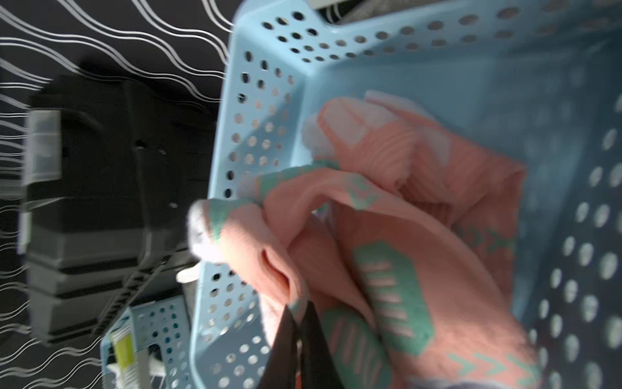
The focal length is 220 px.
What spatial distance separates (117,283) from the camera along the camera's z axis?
240 millimetres

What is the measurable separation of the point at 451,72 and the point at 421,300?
13.2cm

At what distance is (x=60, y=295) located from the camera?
21.1 centimetres

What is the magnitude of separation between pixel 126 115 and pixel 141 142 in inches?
1.48

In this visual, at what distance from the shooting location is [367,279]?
4.33 inches

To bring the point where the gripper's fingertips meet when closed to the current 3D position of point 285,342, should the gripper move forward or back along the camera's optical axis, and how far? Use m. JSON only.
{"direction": "back", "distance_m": 0.025}

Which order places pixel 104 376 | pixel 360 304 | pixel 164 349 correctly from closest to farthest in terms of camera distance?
pixel 360 304
pixel 164 349
pixel 104 376

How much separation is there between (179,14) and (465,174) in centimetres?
26.2

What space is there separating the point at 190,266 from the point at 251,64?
25.9 centimetres

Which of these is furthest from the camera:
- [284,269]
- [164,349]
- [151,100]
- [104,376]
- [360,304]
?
[104,376]

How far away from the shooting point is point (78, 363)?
541 millimetres

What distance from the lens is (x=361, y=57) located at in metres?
0.163

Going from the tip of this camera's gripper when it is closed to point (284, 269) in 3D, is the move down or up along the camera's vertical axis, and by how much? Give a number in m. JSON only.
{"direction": "up", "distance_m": 0.022}

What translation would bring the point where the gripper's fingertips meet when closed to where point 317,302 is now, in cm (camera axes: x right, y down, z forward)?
(0.7, -0.2, 0.6)

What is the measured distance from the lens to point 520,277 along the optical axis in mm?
123

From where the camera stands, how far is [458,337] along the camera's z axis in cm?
8.5

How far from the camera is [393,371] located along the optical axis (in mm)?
102

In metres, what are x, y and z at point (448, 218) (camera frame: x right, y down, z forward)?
(0.079, 0.014, 0.117)

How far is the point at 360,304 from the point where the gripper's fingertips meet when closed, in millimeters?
31

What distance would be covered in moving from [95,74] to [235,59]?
8.43 inches

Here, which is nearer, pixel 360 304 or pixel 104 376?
pixel 360 304

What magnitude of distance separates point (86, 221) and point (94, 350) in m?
0.655

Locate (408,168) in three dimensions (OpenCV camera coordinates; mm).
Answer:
(55, -10, 111)

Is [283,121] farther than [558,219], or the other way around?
[283,121]

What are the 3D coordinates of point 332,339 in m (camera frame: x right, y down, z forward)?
(0.013, 0.060, 0.094)

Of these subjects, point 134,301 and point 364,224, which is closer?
point 364,224

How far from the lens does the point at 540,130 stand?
0.117 metres
